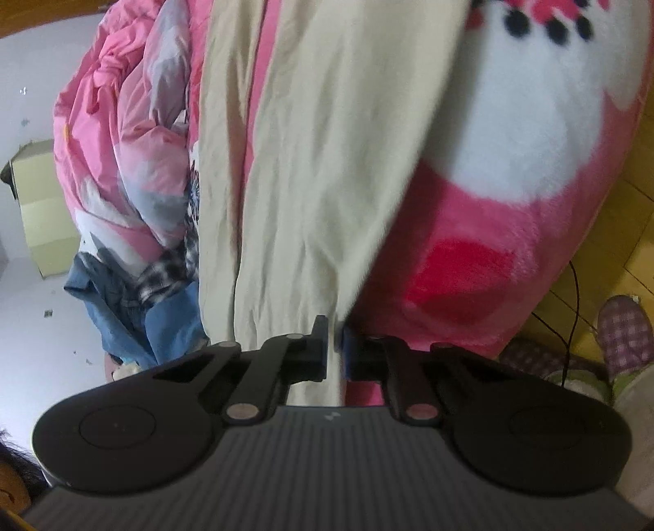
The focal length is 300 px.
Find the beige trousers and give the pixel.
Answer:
(319, 163)

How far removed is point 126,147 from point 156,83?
14.6cm

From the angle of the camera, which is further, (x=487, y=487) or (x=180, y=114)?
(x=180, y=114)

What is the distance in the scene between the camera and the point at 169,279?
0.662m

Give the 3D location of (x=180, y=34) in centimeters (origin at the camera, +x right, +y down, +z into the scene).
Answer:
(-30.3, -46.6, 40.9)

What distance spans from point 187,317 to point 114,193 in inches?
14.20

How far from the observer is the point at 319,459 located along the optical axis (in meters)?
0.045

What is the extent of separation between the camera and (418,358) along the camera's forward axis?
0.084 m

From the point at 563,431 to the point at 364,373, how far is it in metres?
0.061

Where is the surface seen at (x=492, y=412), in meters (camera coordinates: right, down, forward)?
(0.033, 0.030, 0.052)

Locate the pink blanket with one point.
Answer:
[491, 253]

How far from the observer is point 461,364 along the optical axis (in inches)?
2.92

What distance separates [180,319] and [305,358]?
647 mm

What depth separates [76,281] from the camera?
1.801 feet

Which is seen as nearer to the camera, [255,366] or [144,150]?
[255,366]

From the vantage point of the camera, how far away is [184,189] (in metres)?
0.561

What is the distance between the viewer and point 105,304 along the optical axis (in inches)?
22.78

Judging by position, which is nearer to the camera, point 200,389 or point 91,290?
point 200,389

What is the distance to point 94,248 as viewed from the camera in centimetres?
58.7
